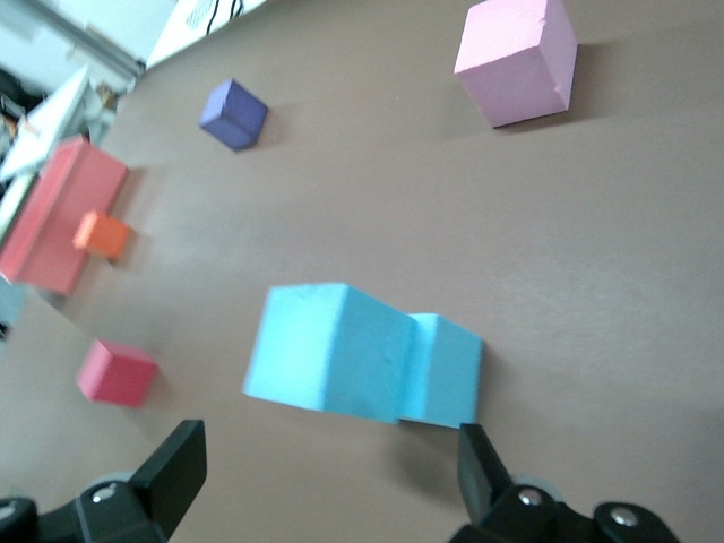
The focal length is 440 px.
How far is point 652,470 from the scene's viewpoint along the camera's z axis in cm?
20.8

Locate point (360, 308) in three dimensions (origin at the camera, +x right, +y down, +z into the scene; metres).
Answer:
(-0.002, 0.018, 0.221)

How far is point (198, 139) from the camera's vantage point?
0.761m

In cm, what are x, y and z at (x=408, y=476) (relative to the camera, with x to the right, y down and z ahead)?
(2.9, 13.4, 28.7)

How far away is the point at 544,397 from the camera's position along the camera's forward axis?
251 mm

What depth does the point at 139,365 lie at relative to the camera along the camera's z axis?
0.545 m

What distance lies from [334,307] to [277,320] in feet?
0.139

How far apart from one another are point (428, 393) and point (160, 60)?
1.263 metres

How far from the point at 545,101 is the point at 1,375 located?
4.215 ft

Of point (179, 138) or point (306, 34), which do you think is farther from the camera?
point (179, 138)

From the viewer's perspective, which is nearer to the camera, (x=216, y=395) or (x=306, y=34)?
(x=216, y=395)

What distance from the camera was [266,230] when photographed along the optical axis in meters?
0.508

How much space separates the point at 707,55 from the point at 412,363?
0.838 ft

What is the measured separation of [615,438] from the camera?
0.222m

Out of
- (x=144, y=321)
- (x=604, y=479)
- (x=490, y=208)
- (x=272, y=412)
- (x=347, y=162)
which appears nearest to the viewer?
(x=604, y=479)

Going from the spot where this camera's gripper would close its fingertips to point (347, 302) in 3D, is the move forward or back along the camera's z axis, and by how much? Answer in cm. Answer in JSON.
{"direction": "forward", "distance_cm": 5.1}

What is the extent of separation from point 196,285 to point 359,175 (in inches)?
10.93

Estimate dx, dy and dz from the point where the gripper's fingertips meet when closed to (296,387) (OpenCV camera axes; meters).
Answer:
(-0.022, -0.005, 0.047)

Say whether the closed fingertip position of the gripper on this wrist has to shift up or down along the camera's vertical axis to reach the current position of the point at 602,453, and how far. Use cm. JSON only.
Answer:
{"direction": "down", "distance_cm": 3.3}

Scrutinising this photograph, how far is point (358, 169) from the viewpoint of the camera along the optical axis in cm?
44.1

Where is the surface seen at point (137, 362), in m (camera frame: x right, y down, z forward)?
(-0.283, 0.111, 0.542)

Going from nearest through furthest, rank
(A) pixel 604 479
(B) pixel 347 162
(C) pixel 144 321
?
(A) pixel 604 479
(B) pixel 347 162
(C) pixel 144 321

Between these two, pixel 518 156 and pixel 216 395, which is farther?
pixel 216 395

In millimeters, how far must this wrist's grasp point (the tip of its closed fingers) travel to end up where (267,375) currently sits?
77

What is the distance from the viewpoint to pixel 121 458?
535 millimetres

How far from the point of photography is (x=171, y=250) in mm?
662

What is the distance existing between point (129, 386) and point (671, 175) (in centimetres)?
58.6
